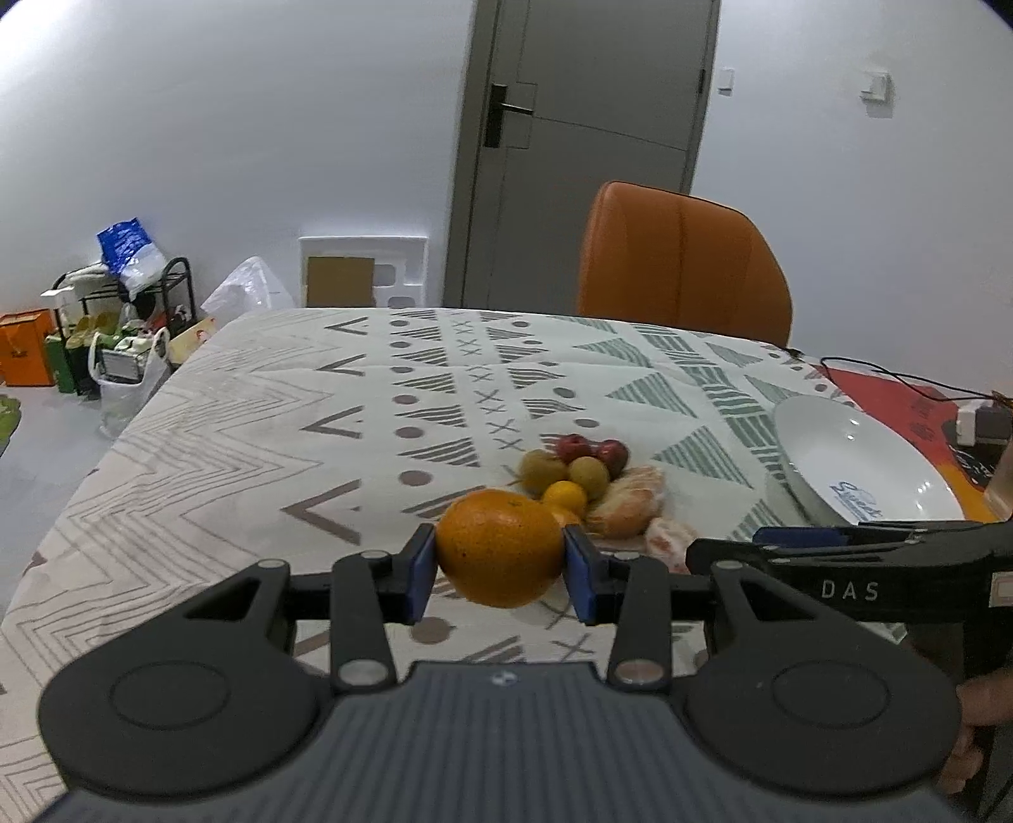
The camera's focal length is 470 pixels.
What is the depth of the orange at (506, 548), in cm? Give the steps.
Physical span ≈ 3.7 cm
Edges: (436, 548), (563, 548)
Span in pixels = 563 - 436 = 127 px
Distance = focal length × physical span / span in pixels = 470 × 3.7 / 127 = 13.7 cm
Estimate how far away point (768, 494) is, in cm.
30.0
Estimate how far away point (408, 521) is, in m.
0.246
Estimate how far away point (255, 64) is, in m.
1.097
